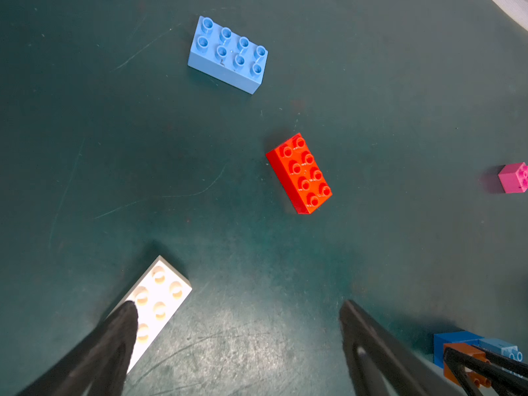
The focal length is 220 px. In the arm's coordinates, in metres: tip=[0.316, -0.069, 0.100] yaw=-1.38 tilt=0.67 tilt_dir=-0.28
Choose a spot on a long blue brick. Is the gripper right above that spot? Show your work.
Long blue brick: pixel (224, 55)
Where the gripper would land: (201, 273)
Offset right in the picture ~ 0.012 m
Offset up in the picture ~ 0.164 m
Picture right, in the arm's axes = (cos(yaw), sin(yaw)) = (cos(-1.38), sin(-1.38)) = (0.190, -0.982)
Picture up, in the arm's axes = (-sin(yaw), cos(yaw)) = (0.982, 0.190)
Move = offset right * picture right + offset up * picture up = 0.012 * (0.190, -0.982) + 0.164 * (0.982, 0.190) = (0.163, 0.019) m
New position = tip + move = (0.316, -0.069) + (0.163, 0.019) = (0.479, -0.050) m
Length of the move = sqrt(0.163**2 + 0.019**2) = 0.164 m
Lined up (within 0.02 m)? 0.164 >= 0.02, so no
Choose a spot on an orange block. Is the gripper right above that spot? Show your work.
Orange block: pixel (469, 349)
Where the gripper would land: (201, 273)
Offset right in the picture ~ 0.274 m
Offset up in the picture ~ -0.089 m
Picture right, in the arm's axes = (cos(yaw), sin(yaw)) = (cos(-1.38), sin(-1.38)) = (0.190, -0.982)
Picture up, in the arm's axes = (-sin(yaw), cos(yaw)) = (0.982, 0.190)
Move = offset right * picture right + offset up * picture up = 0.274 * (0.190, -0.982) + (-0.089) * (0.982, 0.190) = (-0.035, -0.286) m
New position = tip + move = (0.316, -0.069) + (-0.035, -0.286) = (0.281, -0.355) m
Length of the move = sqrt((-0.035)**2 + (-0.286)**2) = 0.288 m
Lined up (within 0.02 m)? 0.288 >= 0.02, so no
